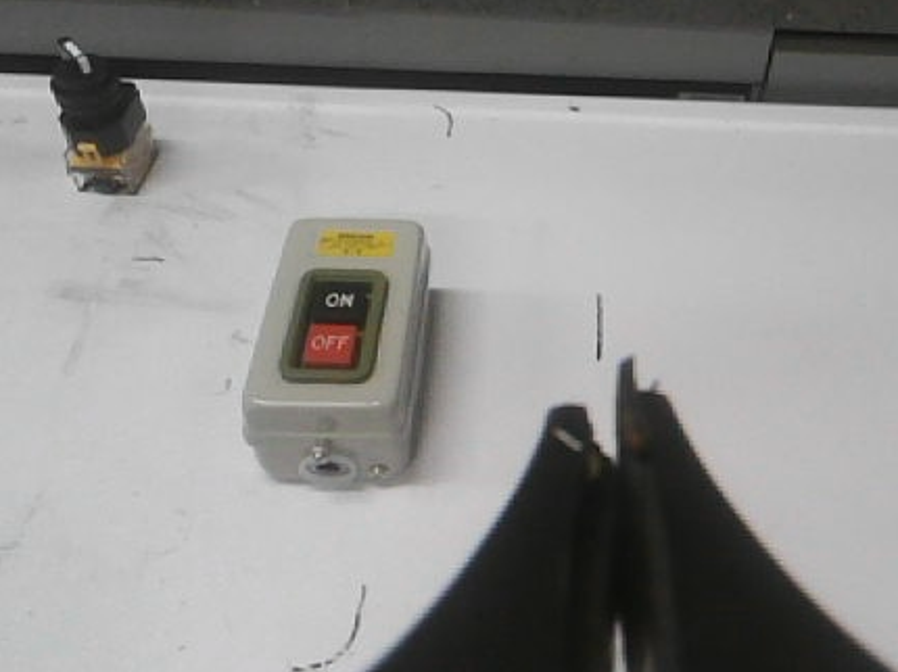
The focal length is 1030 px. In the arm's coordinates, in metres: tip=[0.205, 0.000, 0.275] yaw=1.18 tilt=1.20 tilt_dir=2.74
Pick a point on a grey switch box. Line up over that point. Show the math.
Grey switch box: pixel (333, 395)
Spot straight below the gripper: below the image
Gap right in the image ≈ -0.093 m
Gap up in the image ≈ 0.160 m
Image right, in the arm's axes = (cos(yaw), sin(yaw)) = (cos(1.18), sin(1.18)) = (0.381, 0.925)
Image up, in the arm's axes = (-sin(yaw), cos(yaw)) = (-0.925, 0.381)
Move = gap right * image right + gap up * image up = -0.093 * (0.381, 0.925) + 0.160 * (-0.925, 0.381) = (-0.183, -0.025) m
New position = tip + move = (0.205, 0.000) + (-0.183, -0.025) = (0.022, -0.025) m
Distance to move = sqrt((-0.183)^2 + (-0.025)^2) = 0.185 m
Lined up before the move (within 0.02 m)? 0.185 >= 0.02, so no
